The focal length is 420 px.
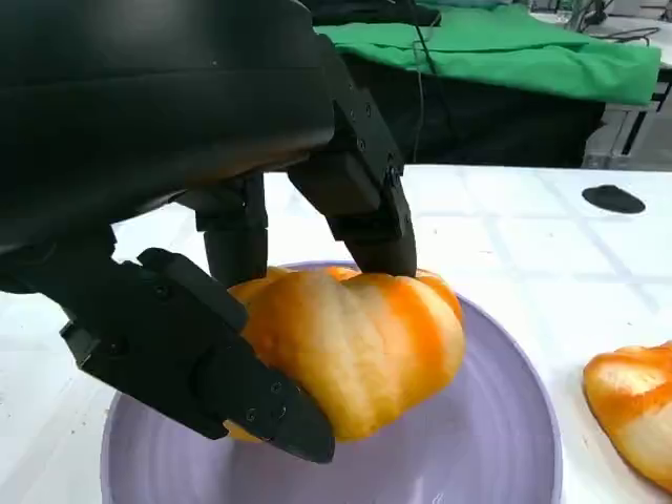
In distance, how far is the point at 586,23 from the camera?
1.080 m

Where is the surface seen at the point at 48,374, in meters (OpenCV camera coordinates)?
(-0.162, 0.067, 0.227)

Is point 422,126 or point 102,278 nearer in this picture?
point 102,278

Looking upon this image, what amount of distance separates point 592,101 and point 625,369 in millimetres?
538

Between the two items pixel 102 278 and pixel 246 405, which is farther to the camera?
pixel 246 405

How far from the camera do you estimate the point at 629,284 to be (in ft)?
0.994

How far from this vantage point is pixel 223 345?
0.301 ft

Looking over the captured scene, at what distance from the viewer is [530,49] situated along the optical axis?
1.992ft

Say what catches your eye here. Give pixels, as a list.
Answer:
- bread (357, 340)

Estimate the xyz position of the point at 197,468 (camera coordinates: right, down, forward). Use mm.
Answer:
(-62, 94, 178)

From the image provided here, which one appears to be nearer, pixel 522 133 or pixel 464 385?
pixel 464 385

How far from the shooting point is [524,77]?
589 mm

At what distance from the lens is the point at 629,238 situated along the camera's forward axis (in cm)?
35.8

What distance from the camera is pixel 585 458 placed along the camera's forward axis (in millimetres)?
192

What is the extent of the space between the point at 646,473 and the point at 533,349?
81mm

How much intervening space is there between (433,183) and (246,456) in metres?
0.342

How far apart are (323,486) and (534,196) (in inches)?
14.17

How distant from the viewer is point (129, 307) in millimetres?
78
